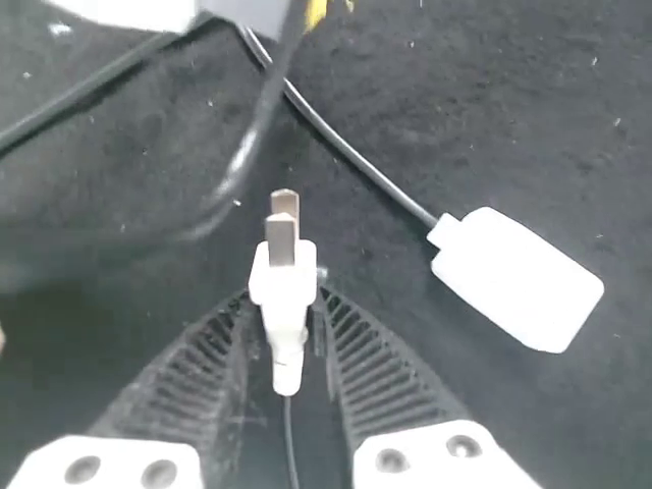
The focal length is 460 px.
> Suppose the rounded white plastic outlet block seen at (x=510, y=274) is moved to where the white connector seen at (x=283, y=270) now sits. Which way does it go in the image, left or right?
left
> Suppose a toss meant for the white connector hit the rounded white plastic outlet block seen at (x=510, y=274) instead. Did it go wide to the right or left of the target, as seen by the camera?
right
